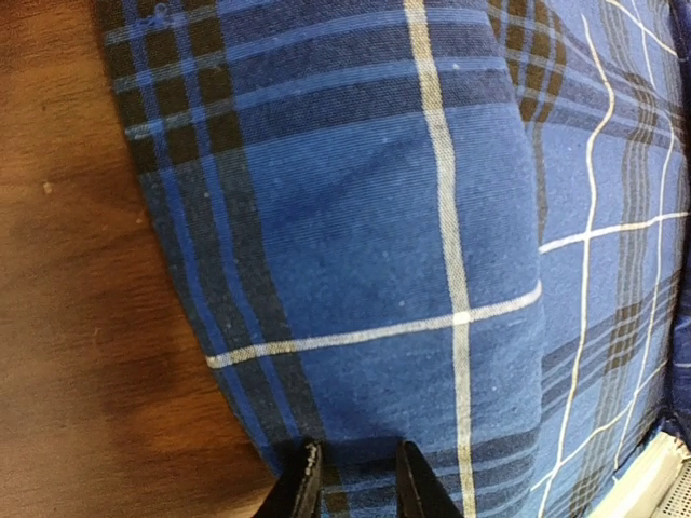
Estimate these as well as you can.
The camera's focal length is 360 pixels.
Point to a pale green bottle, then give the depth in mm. I don't see a pale green bottle.
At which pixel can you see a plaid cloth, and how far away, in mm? (410, 216), 73 millimeters
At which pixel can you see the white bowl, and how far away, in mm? This image doesn't seem to have a white bowl in it.
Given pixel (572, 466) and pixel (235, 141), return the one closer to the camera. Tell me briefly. Pixel (235, 141), I think.
